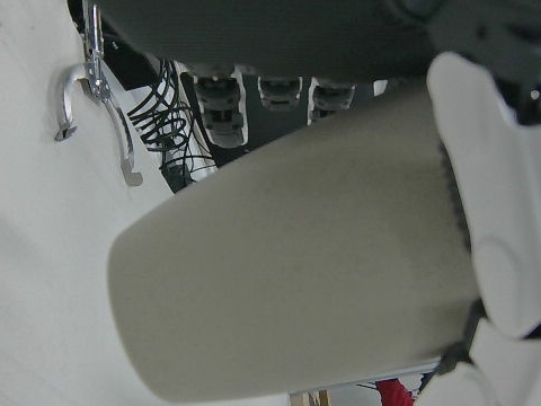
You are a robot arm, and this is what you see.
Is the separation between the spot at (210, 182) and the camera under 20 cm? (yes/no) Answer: yes
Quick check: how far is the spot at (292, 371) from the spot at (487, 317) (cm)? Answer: Roughly 5 cm.
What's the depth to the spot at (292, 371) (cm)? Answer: I'd say 12 cm.
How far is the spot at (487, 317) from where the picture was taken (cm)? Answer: Estimated at 9 cm.
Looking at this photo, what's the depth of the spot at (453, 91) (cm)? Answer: The camera is 8 cm from the spot at (453, 91).
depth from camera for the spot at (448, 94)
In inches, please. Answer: Around 3 in.
